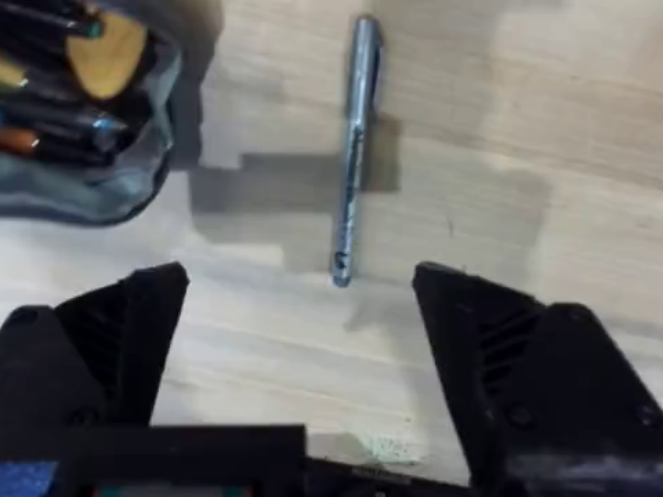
what depth is the spot at pixel (227, 242) at
No need to be exact. Tell me briefly.
29 cm, roughly.

Measure how far the spot at pixel (506, 221) and the spot at pixel (171, 390) are from each other. No need to be exact. Answer in a sentence.
My estimate is 24 cm.

Can you tell me whether the spot at pixel (445, 434) or the spot at pixel (488, 210) is closer to the camera? Answer in a sentence.
The spot at pixel (488, 210) is in front.

In three-dimensional space, how far apart are the spot at pixel (445, 434) and the spot at pixel (76, 235)? No need to be exact. Tell me briefly.
Best guess: 27 cm.

Is the spot at pixel (171, 390) more remote from the camera than the spot at pixel (506, 221)?
Yes

distance from camera to the spot at pixel (76, 235)? No need to be exact. Answer in a sentence.
It's 29 cm away.

Please tell me the depth of the spot at pixel (419, 459) as seen from the camera. No need to be exact. Tell me briefly.
37 cm from the camera.

Could you work out the distance between the spot at pixel (488, 210) and the spot at pixel (419, 459)? No need to be exact. Answer in a sentence.
I get 20 cm.

